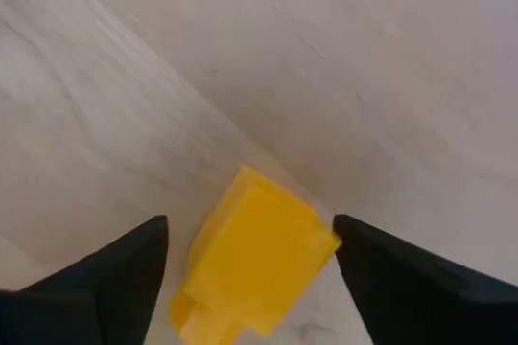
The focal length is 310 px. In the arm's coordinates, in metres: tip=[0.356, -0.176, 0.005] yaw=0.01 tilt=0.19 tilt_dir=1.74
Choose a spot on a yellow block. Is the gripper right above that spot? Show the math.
Yellow block: at (255, 251)
Where the gripper would land: (249, 226)
Offset right in the picture ≈ 0.001 m
Offset up in the picture ≈ 0.000 m
Picture right, in the arm's axes = (cos(yaw), sin(yaw)) = (cos(0.01), sin(0.01)) = (1.000, 0.010)
Picture up, in the arm's axes = (-sin(yaw), cos(yaw)) = (-0.010, 1.000)
Move = offset right × picture right + offset up × picture up = 0.001 × (1.000, 0.010) + 0.000 × (-0.010, 1.000) = (0.001, 0.000) m
New position = tip + move = (0.356, -0.176) + (0.001, 0.000) = (0.357, -0.176) m
Distance to move = √(0.001² + 0.000²) = 0.001 m
Lined up (within 0.02 m)? 0.001 < 0.02, so yes
